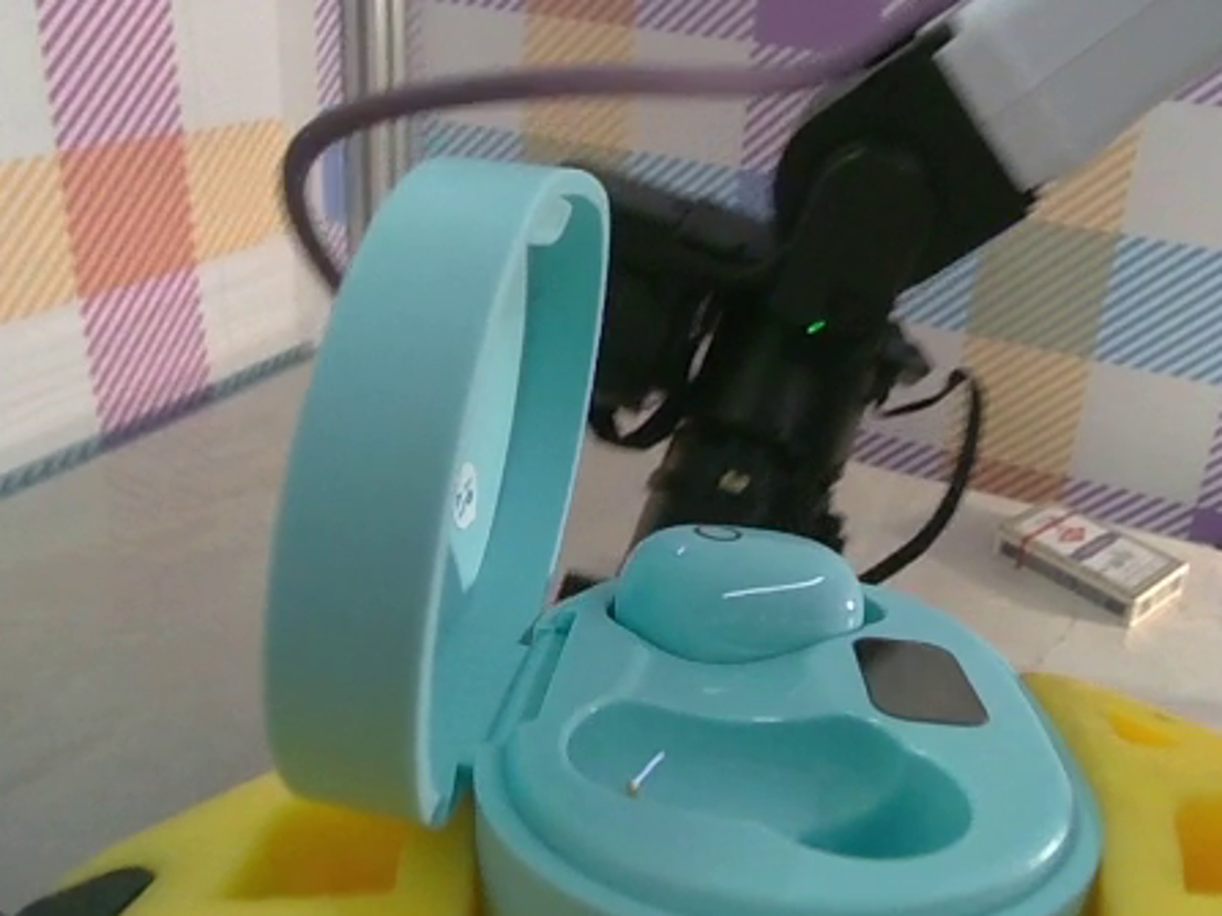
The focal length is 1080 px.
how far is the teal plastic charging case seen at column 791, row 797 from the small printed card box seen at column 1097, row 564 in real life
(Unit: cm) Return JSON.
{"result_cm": 55.5}
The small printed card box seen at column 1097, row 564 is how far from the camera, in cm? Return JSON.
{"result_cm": 58.2}
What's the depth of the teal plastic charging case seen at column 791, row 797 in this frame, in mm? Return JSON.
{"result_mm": 63}
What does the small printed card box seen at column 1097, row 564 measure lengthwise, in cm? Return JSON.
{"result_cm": 9.4}
